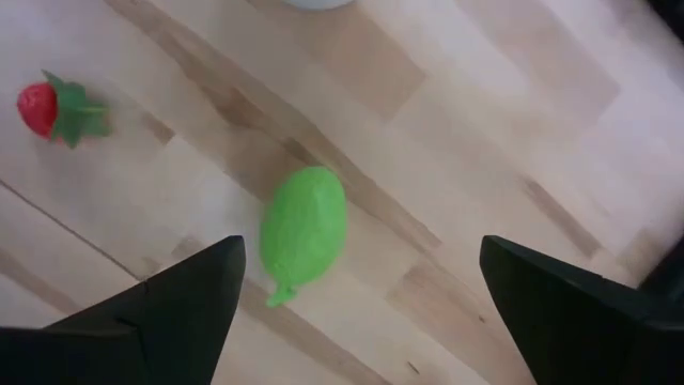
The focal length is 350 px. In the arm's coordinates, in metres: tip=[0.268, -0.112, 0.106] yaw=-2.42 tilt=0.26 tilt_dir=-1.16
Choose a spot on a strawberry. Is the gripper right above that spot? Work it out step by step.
Strawberry: pixel (60, 113)
Spot straight below the gripper: (342, 200)
Error right in the picture: about -0.150 m
Error up in the picture: about 0.051 m
Picture right, in the arm's axes = (cos(yaw), sin(yaw)) = (cos(-2.42), sin(-2.42)) = (-0.751, -0.661)
Picture up, in the arm's axes = (-sin(yaw), cos(yaw)) = (0.661, -0.751)
Move = error right * picture right + error up * picture up = -0.150 * (-0.751, -0.661) + 0.051 * (0.661, -0.751) = (0.146, 0.061) m
Target = tip + move = (0.268, -0.112) + (0.146, 0.061) = (0.414, -0.051) m
Length of the move = sqrt(0.146^2 + 0.061^2) = 0.158 m
Lined up (within 0.02 m)? 0.158 >= 0.02, so no
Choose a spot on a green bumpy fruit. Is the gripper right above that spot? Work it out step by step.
Green bumpy fruit: pixel (305, 219)
Spot straight below the gripper: (342, 200)
Error right in the picture: about -0.023 m
Error up in the picture: about -0.004 m
Picture right, in the arm's axes = (cos(yaw), sin(yaw)) = (cos(-2.42), sin(-2.42)) = (-0.751, -0.661)
Picture up, in the arm's axes = (-sin(yaw), cos(yaw)) = (0.661, -0.751)
Move = error right * picture right + error up * picture up = -0.023 * (-0.751, -0.661) + (-0.004) * (0.661, -0.751) = (0.015, 0.018) m
Target = tip + move = (0.268, -0.112) + (0.015, 0.018) = (0.283, -0.094) m
Length of the move = sqrt(0.015^2 + 0.018^2) = 0.023 m
Lined up (within 0.02 m)? 0.023 >= 0.02, so no
